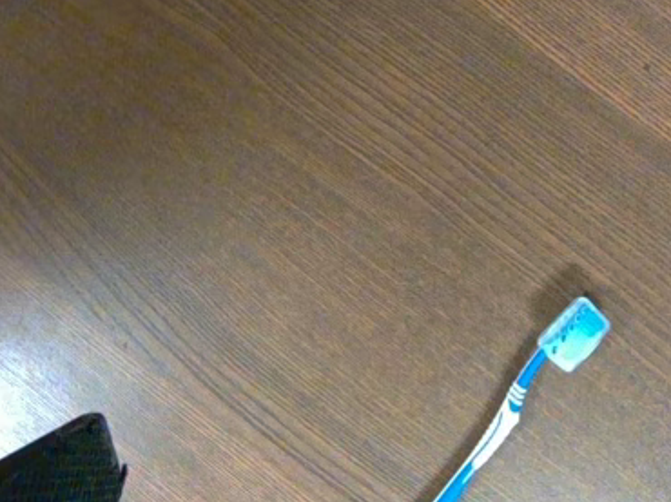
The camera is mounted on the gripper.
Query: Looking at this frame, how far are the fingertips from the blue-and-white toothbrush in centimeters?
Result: 23.7
